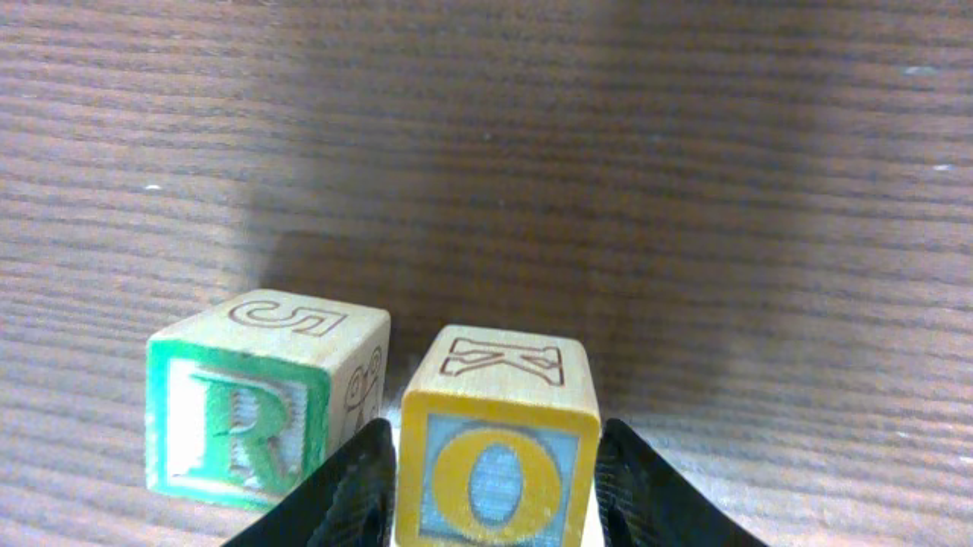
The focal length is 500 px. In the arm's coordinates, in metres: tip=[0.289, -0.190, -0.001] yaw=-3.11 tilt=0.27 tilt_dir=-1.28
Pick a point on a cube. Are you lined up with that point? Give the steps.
Cube: at (265, 379)
Where the gripper would land: (484, 448)
Offset right in the image ≈ -0.032 m
Offset up in the image ≈ 0.021 m
Image right, in the arm's axes = (cos(yaw), sin(yaw)) = (cos(-3.11), sin(-3.11)) = (-1.000, -0.032)
Image up, in the arm's axes = (-sin(yaw), cos(yaw)) = (0.032, -1.000)
Move = offset right × image right + offset up × image up = -0.032 × (-1.000, -0.032) + 0.021 × (0.032, -1.000) = (0.033, -0.020) m
Target = tip + move = (0.289, -0.190) + (0.033, -0.020) = (0.322, -0.210) m
Length of the move = √(0.033² + (-0.020)²) = 0.039 m
Lined up (within 0.02 m)? 0.039 ≥ 0.02, so no
